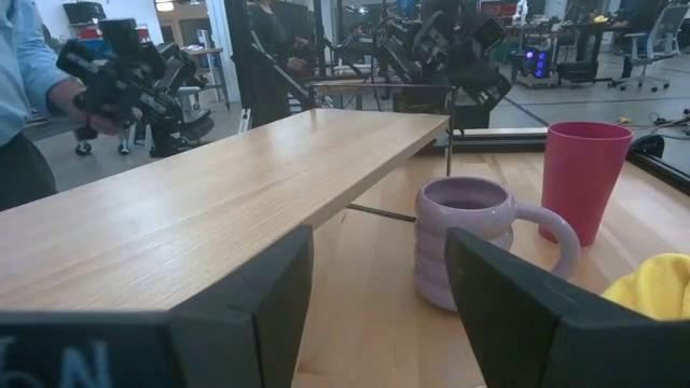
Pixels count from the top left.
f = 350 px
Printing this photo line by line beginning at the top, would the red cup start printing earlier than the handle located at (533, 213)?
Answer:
yes
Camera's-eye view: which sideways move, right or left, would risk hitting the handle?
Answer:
right
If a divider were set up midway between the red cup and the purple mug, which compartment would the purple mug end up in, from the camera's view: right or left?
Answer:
left
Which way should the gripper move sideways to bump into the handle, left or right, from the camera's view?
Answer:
right
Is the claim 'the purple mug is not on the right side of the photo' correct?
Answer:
no
